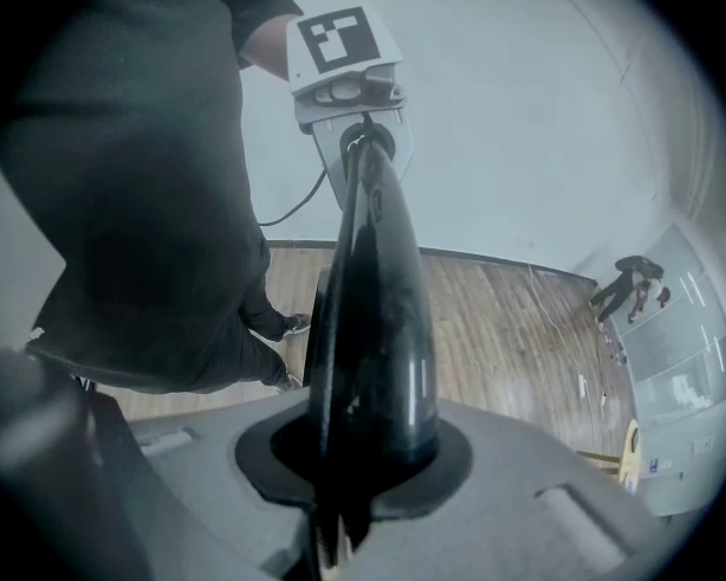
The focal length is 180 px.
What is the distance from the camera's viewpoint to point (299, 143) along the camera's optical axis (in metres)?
0.707

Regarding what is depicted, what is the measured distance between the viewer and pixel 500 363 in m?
1.032

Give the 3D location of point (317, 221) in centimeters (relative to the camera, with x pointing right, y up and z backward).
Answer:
(-29.9, 45.4, -111.5)

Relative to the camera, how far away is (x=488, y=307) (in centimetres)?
127.7

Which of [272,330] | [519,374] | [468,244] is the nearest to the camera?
[272,330]

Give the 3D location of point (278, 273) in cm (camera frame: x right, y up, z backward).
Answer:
(-57.3, 11.4, -113.7)

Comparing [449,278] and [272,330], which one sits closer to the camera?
[272,330]

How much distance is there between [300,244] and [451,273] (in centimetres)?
121.4

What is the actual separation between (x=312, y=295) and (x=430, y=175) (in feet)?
3.315

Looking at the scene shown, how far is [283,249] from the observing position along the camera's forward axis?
49.46 inches

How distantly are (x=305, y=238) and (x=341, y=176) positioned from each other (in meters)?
1.146

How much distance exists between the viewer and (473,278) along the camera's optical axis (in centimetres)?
141.2

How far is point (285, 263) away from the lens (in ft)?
3.911

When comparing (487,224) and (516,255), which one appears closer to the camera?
(487,224)

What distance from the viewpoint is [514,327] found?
1211 millimetres

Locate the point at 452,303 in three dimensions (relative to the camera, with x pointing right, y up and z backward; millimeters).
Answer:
(659, -94, -1237)

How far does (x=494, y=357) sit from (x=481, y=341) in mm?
157

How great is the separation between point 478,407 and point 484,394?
0.097 metres

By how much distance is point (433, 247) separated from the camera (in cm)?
138.7

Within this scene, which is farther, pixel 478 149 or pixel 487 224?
pixel 487 224

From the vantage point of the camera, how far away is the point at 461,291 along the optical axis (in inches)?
51.67

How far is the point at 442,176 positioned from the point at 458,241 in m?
0.605

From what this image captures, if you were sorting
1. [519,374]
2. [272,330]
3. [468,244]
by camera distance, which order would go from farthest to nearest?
[468,244] → [519,374] → [272,330]
